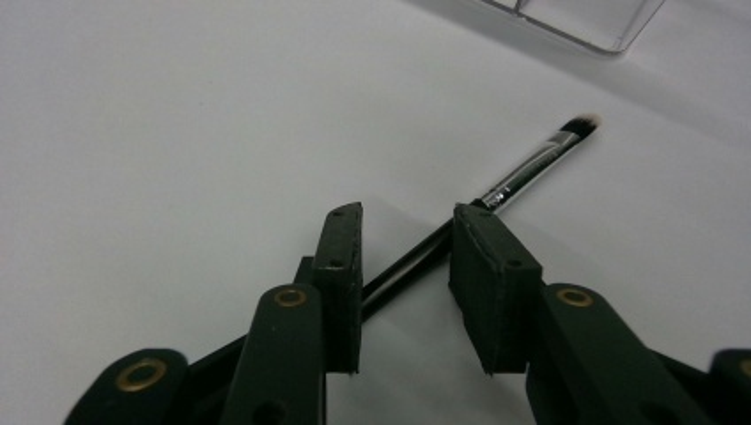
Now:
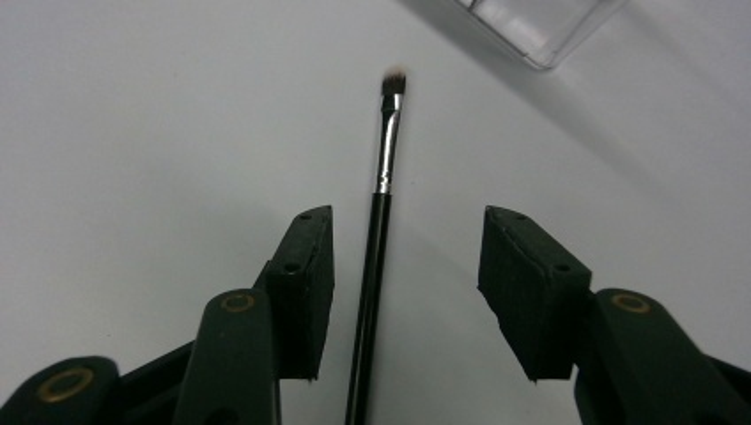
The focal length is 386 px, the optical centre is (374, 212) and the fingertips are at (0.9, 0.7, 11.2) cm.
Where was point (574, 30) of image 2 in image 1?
[634, 18]
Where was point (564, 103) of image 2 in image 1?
[647, 87]
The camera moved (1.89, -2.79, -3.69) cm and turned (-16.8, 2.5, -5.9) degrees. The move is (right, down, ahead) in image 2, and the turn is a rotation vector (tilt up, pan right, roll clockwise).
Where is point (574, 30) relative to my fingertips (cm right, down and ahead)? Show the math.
Match in image 1: (634, 18)
Lens distortion: small
With the camera's turn undone = (634, 18) rotated by (16.8, -2.5, 5.9) degrees = (689, -108)
Shift in y = -108 − 30 = -138 px
Pixels from centre = -108 − 212 = -320 px
Depth = (focal length × move down − pixels from centre × move ahead) ÷ shift = (386 × (-2.79) − (-320) × (-3.69)) ÷ (-138) = (-1076.94 − 1180.8) ÷ (-138) = -2257.74 ÷ (-138) = 16.4 cm
Right of the camera = (x − centre x) × depth ÷ focal length = (574 − 374) × 16.4 ÷ 386 = 8.5 cm
Down from the camera = (y − centre y) × depth ÷ focal length = (30 − 212) × 16.4 ÷ 386 = -7.7 cm
From the fingertips = (right, down, depth) − fingertips = (8.5, -7.7, 16.4) − (0.9, 0.7, 11.2) = (7.6, -8.4, 5.2) cm
Would the fingertips close on that exact spot? no
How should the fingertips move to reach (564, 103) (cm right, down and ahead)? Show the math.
Match in image 1: (647, 87)
Lens distortion: small
With the camera's turn undone = (647, 87) rotated by (16.8, -2.5, 5.9) degrees = (677, -15)
Shift in y = -15 − 103 = -118 px
Pixels from centre = -15 − 212 = -227 px
Depth = (focal length × move down − pixels from centre × move ahead) ÷ shift = (386 × (-2.79) − (-227) × (-3.69)) ÷ (-118) = (-1076.94 − 837.63) ÷ (-118) = -1914.57 ÷ (-118) = 16.2 cm
Right of the camera = (x − centre x) × depth ÷ focal length = (564 − 374) × 16.2 ÷ 386 = 8.0 cm
Down from the camera = (y − centre y) × depth ÷ focal length = (103 − 212) × 16.2 ÷ 386 = -4.6 cm
From the fingertips = (right, down, depth) − fingertips = (8.0, -4.6, 16.2) − (0.9, 0.7, 11.2) = (7.1, -5.3, 5.0) cm
Would the fingertips close on that exact spot? no
